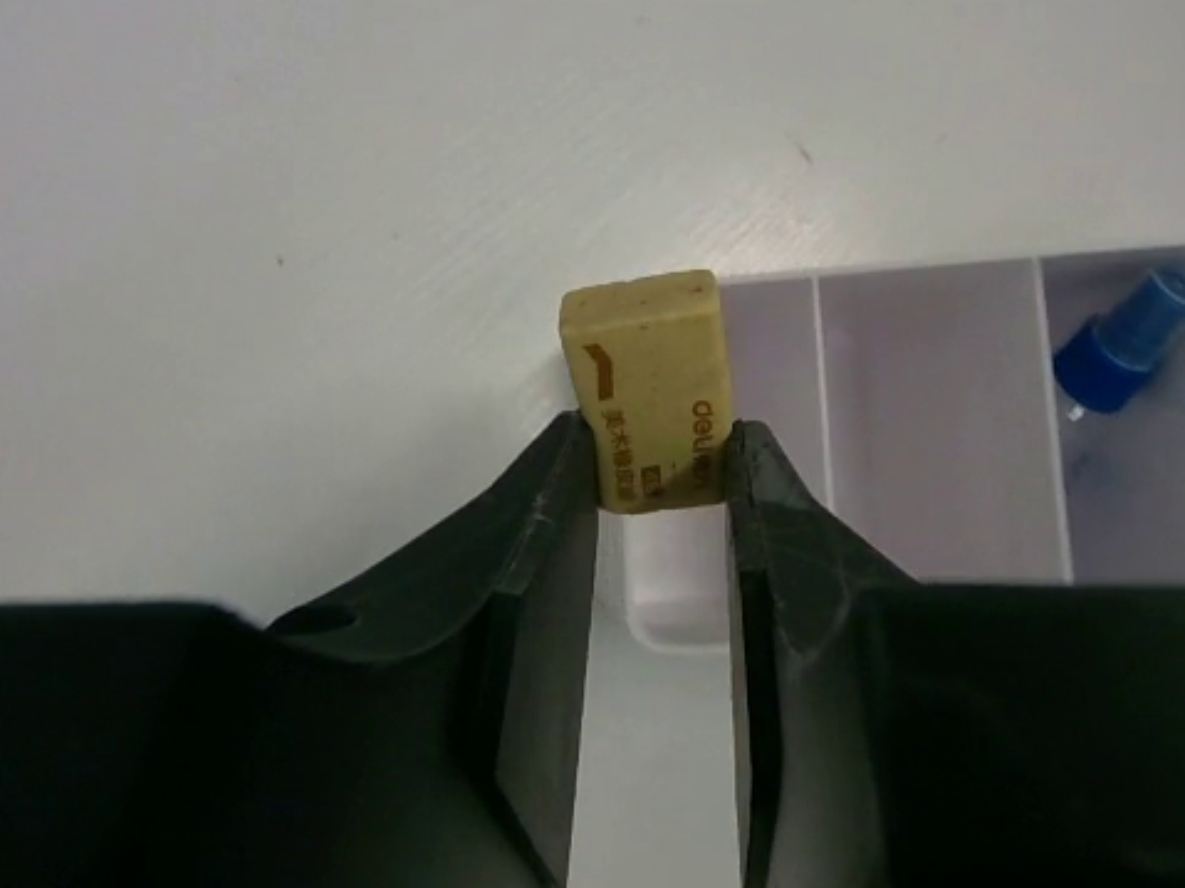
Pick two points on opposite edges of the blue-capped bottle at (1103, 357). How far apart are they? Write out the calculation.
True span ≈ 2.1 cm
Edges: (1075, 335), (1141, 388)
Span in pixels = sqrt((1141 - 1075)^2 + (388 - 335)^2) = 85 px
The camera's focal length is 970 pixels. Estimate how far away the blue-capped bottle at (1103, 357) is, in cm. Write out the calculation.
Distance from the camera = focal length * true span / span in pixels = 970 * 2.1 / 85 = 24.0 cm
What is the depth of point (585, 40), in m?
0.334
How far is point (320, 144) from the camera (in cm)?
30.6
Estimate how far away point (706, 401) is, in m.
0.132
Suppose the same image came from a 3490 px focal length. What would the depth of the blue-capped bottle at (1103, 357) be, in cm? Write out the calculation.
Distance from the camera = focal length * true span / span in pixels = 3490 * 2.1 / 85 = 86.2 cm
